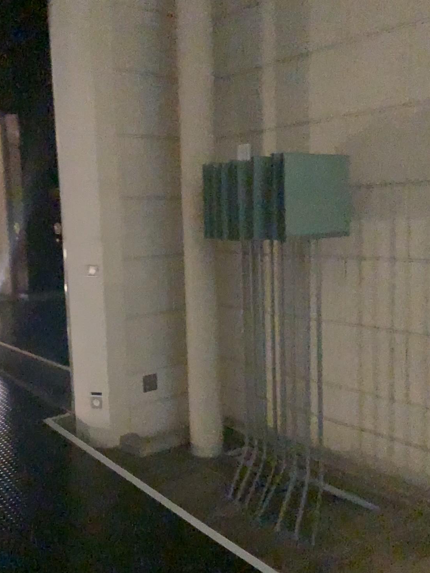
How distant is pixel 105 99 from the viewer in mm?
3966

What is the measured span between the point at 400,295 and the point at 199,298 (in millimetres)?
1175

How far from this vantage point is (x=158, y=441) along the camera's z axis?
4282 millimetres

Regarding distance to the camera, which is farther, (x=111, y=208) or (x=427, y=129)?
(x=111, y=208)

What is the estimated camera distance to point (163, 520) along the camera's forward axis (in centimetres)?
297

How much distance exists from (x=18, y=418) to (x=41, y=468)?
2.69 feet

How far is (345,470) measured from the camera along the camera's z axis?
3517 mm

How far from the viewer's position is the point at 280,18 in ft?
12.7

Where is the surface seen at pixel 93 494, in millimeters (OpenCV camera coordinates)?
(-626, 1075, 3185)

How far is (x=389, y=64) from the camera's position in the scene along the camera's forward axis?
11.0ft

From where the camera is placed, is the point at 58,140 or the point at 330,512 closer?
the point at 330,512

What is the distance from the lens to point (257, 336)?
353cm

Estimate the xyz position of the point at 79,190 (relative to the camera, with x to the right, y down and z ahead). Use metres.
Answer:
(-0.87, -0.62, 3.96)

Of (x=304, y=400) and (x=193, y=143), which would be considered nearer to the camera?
(x=304, y=400)

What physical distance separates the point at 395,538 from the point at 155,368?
2002 mm

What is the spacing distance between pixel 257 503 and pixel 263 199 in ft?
5.18

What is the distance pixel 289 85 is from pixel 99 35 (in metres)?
1.24

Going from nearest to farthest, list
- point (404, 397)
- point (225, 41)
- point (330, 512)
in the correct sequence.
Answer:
1. point (330, 512)
2. point (404, 397)
3. point (225, 41)

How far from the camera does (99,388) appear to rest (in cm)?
412

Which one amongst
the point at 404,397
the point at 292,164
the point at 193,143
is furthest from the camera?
the point at 193,143

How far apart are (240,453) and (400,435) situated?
3.01 feet

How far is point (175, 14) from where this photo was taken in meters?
4.14

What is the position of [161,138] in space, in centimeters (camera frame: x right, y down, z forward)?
(-37, -102, 428)
